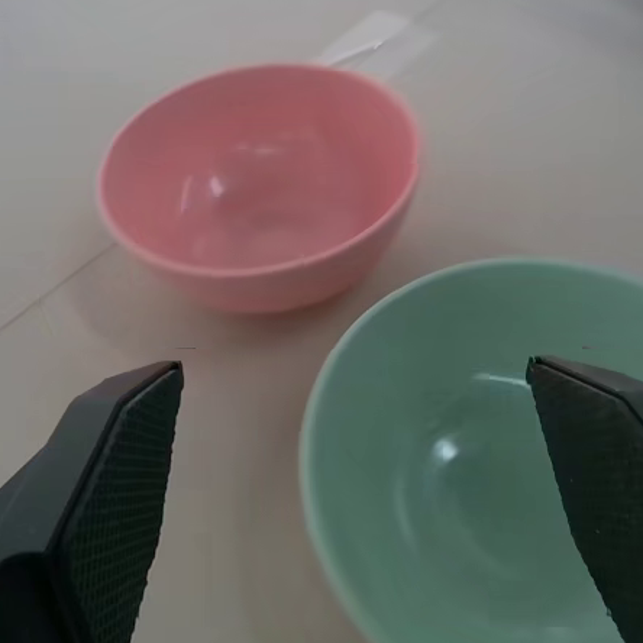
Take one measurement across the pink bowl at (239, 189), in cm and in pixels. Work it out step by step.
Actual size: about 12.8 cm
Opposite edges: (97, 189), (414, 189)
Size in the image = 414 - 97 = 317 px
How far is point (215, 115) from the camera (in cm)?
28.4
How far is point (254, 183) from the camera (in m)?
0.295
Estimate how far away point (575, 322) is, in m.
0.185
